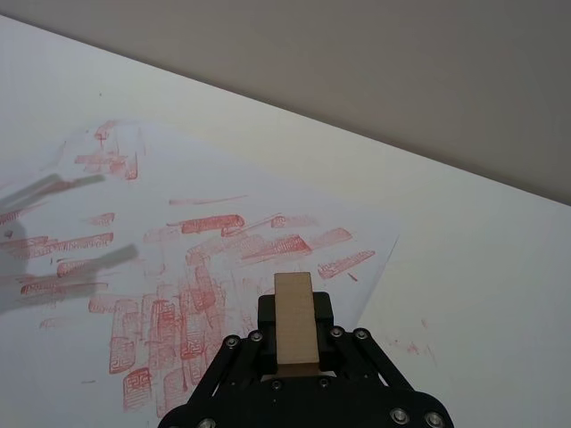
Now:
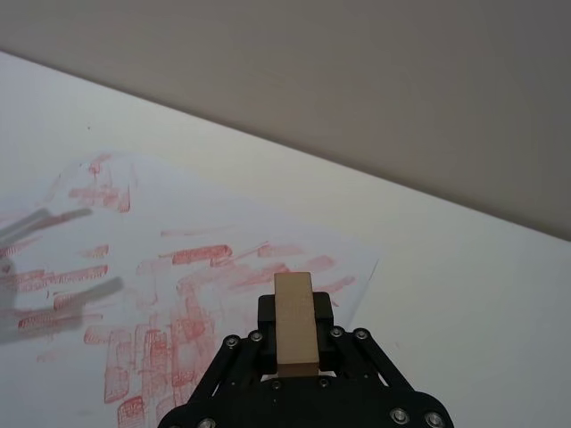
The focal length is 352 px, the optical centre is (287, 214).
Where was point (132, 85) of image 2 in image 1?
[140, 51]
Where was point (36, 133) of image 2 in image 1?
[40, 98]
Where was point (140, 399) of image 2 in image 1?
[147, 370]
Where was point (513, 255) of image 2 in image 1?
[544, 232]
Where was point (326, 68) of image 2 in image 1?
[346, 29]
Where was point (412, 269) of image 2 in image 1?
[435, 244]
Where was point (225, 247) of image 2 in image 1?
[236, 217]
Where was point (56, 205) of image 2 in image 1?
[61, 171]
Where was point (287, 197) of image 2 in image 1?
[302, 167]
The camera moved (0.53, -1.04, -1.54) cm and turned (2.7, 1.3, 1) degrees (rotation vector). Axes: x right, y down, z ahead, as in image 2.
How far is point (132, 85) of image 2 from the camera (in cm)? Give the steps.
Same point in image 1: (140, 51)
Lens distortion: small
With the camera's turn undone = (140, 51) rotated by (-2.7, -1.3, -1) degrees = (131, 72)
Disparity in y = 72 - 85 = -13 px
Pixels from centre = 72 - 214 = -142 px
Depth = (focal length · move down - pixels from centre · move ahead) / disparity = (352 · (-1.04) - (-142) · (-1.54)) / (-13) = (-366.08 - 218.68) / (-13) = -584.76 / (-13) = 45.0 cm
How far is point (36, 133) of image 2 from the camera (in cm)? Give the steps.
Same point in image 1: (40, 98)
Lens distortion: small
With the camera's turn undone = (40, 98) rotated by (-2.7, -1.3, -1) degrees = (30, 119)
Disparity in y = 119 - 133 = -14 px
Pixels from centre = 119 - 214 = -95 px
Depth = (focal length · move down - pixels from centre · move ahead) / disparity = (352 · (-1.04) - (-95) · (-1.54)) / (-14) = (-366.08 - 146.3) / (-14) = -512.38 / (-14) = 36.6 cm
